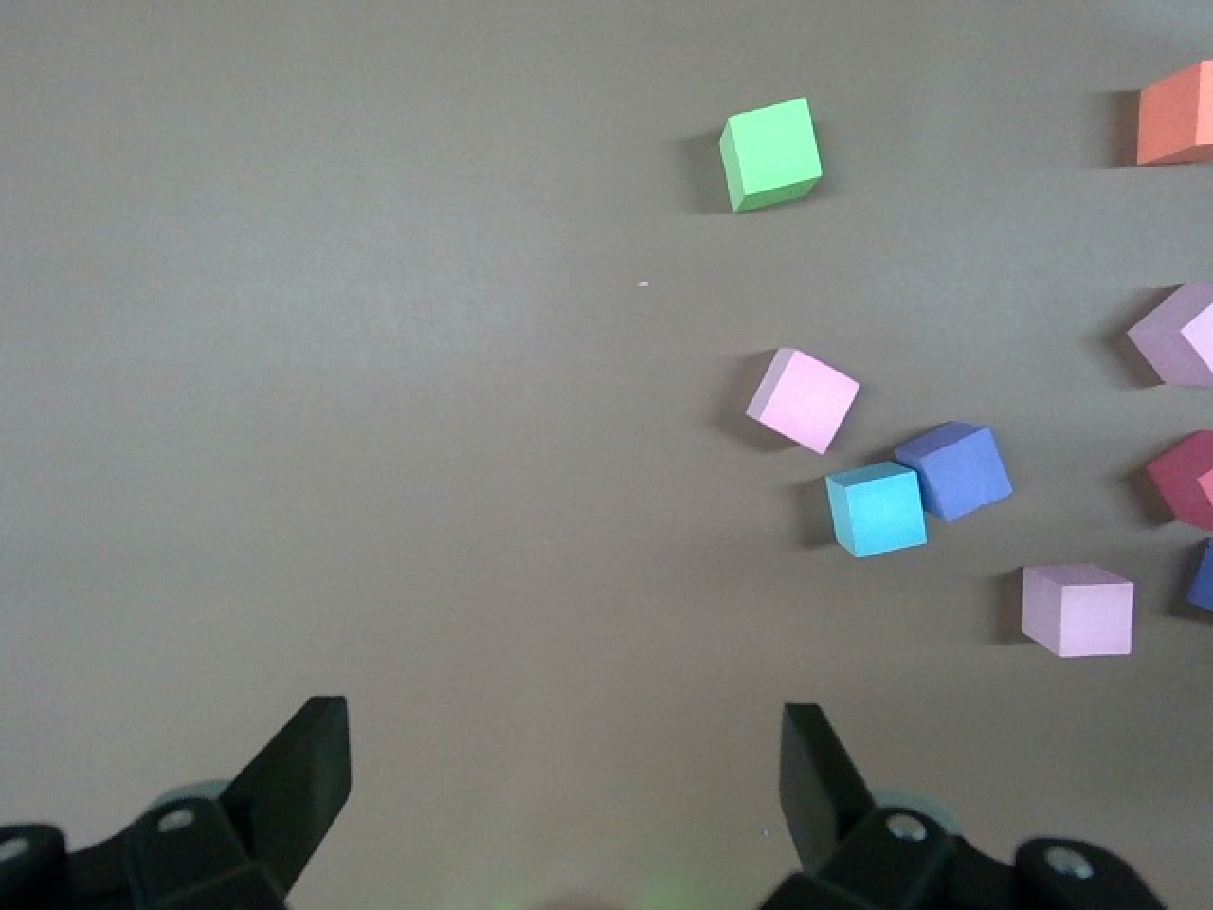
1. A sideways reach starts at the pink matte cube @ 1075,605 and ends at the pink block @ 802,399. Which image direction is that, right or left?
left
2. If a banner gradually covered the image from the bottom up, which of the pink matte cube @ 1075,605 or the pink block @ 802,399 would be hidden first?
the pink matte cube
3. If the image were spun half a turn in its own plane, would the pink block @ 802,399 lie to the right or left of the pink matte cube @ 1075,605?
right
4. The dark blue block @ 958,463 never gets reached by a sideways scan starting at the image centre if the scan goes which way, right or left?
left
